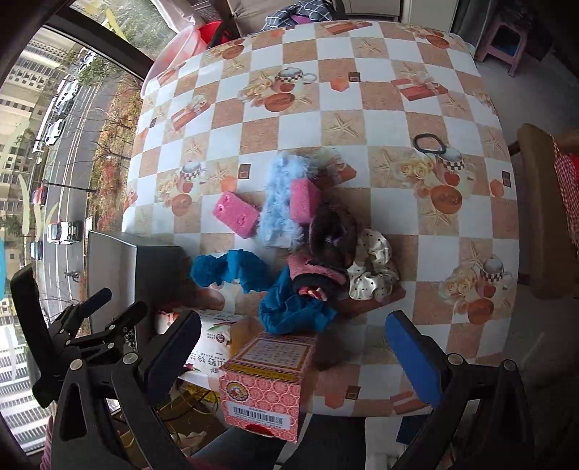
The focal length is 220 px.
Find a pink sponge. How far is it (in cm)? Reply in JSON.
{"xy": [240, 216], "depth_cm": 30.6}
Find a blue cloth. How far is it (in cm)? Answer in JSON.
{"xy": [286, 312], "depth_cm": 26.2}
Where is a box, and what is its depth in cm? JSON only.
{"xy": [264, 391], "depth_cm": 16.0}
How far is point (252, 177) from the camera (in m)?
0.323
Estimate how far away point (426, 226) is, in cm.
26.0
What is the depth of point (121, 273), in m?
0.403
